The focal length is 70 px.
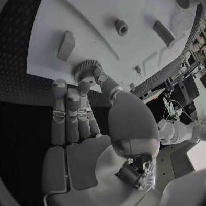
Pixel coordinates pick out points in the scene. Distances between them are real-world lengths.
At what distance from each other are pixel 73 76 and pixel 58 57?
0.07 meters

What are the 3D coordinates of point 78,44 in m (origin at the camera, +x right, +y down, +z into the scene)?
(-0.034, -0.065, 0.080)

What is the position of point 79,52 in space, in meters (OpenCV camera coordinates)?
(-0.036, -0.061, 0.093)

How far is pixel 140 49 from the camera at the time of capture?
0.371 feet

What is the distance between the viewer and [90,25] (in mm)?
64

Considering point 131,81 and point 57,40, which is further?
point 131,81

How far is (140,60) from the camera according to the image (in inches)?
6.03

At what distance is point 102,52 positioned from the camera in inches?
4.21

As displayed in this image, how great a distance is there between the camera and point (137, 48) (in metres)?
0.11

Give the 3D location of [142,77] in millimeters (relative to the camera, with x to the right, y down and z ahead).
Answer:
(170, -83, 262)

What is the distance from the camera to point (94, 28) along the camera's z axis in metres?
0.07

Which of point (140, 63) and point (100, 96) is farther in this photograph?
point (100, 96)

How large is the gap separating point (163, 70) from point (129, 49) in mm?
327

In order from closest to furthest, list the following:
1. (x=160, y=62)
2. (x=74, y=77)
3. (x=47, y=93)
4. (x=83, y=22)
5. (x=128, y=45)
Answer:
(x=83, y=22) → (x=128, y=45) → (x=74, y=77) → (x=47, y=93) → (x=160, y=62)

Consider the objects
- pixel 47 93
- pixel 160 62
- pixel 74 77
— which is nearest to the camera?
pixel 74 77

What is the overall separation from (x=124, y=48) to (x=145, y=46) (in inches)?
2.16

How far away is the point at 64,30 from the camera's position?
57 mm

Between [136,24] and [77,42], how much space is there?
0.08m

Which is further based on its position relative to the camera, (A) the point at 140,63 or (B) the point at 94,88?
(B) the point at 94,88

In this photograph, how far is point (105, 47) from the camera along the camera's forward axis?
0.329 feet

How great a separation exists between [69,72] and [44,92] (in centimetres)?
8.7

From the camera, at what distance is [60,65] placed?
9.7 cm

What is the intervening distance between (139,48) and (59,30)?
13.5 cm
